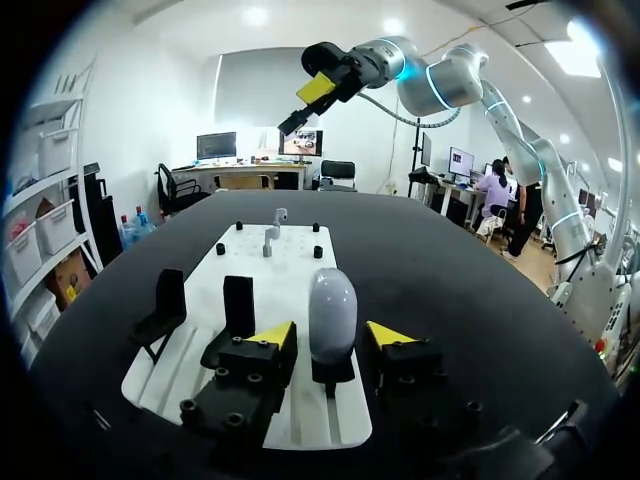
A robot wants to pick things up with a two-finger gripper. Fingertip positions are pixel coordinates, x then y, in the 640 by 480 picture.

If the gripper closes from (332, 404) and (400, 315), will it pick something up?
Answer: No

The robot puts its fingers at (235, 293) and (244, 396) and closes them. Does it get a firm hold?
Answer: No

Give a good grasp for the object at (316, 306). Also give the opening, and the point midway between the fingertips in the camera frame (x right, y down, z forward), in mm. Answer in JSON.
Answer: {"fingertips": [[286, 336], [373, 335]], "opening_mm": 45, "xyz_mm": [1, 48, 100]}

